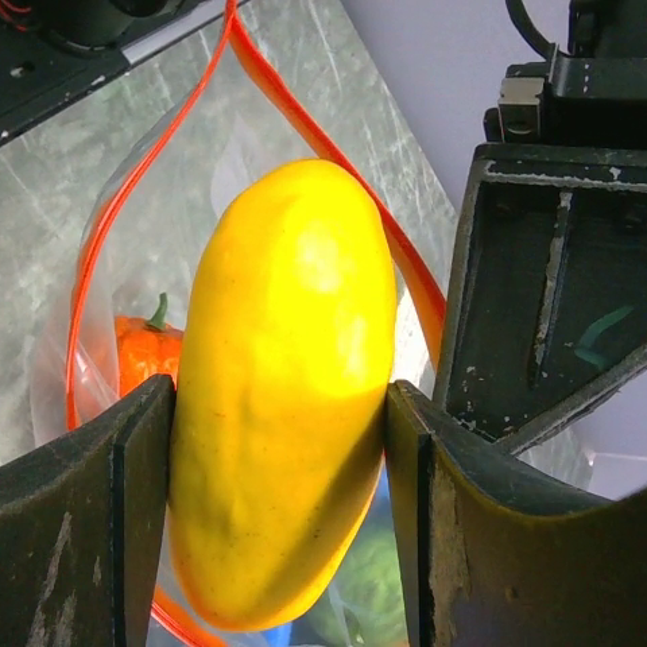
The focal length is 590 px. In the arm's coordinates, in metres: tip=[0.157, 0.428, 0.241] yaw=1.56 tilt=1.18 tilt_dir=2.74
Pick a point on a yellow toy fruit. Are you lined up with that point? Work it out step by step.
Yellow toy fruit: at (283, 391)
Spot straight below the gripper: (283, 394)
Gap right in the image ≈ -0.016 m
Gap up in the image ≈ 0.000 m
Image right, in the arm's axes = (cos(yaw), sin(yaw)) = (cos(1.56), sin(1.56)) = (0.011, 1.000)
Image up, in the arm's axes = (-sin(yaw), cos(yaw)) = (-1.000, 0.011)
Move = gap right × image right + gap up × image up = -0.016 × (0.011, 1.000) + 0.000 × (-1.000, 0.011) = (0.000, -0.016) m
New position = tip + move = (0.157, 0.428) + (0.000, -0.016) = (0.157, 0.412) m
Distance to move = √(0.000² + (-0.016)²) = 0.016 m
Lined up (within 0.02 m)? 0.016 < 0.02, so yes
